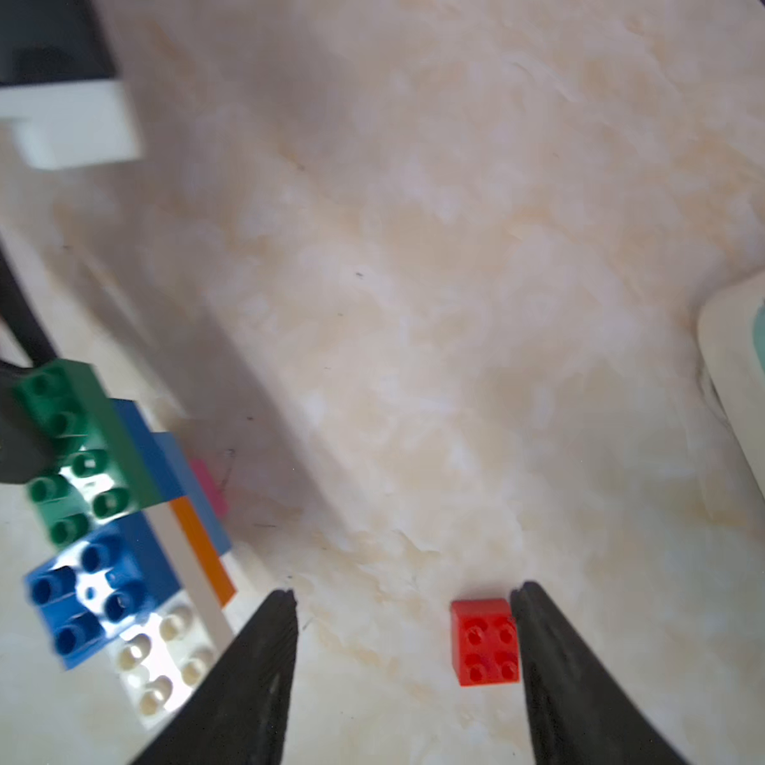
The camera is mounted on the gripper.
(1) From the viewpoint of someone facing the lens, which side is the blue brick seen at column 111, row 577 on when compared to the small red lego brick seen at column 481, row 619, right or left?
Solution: right
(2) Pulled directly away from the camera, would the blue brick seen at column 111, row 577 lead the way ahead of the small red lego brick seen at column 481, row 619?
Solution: no
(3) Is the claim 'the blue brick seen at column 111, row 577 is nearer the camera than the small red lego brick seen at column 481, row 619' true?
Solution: yes
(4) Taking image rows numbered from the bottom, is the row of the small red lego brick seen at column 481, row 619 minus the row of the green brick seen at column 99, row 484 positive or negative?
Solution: negative
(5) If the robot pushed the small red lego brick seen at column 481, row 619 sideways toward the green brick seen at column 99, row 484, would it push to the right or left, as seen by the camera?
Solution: left
